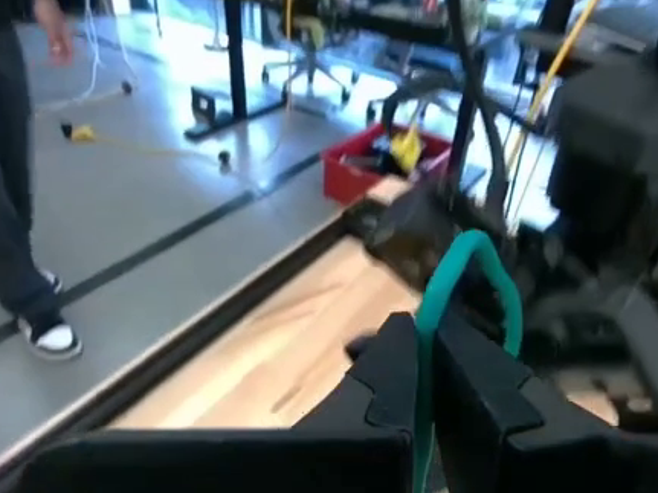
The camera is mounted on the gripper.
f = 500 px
Q1. Okay, the spot at (309, 57) versus the spot at (309, 139): which one's closer to the camera?
A1. Should be the spot at (309, 139).

Q2. Okay, the spot at (136, 295) versus the spot at (292, 101): which one's closer to the camera?
A2. Should be the spot at (136, 295).

Q3. Okay, the spot at (80, 338) versus the spot at (196, 92): which one's closer to the camera?
A3. Should be the spot at (80, 338).

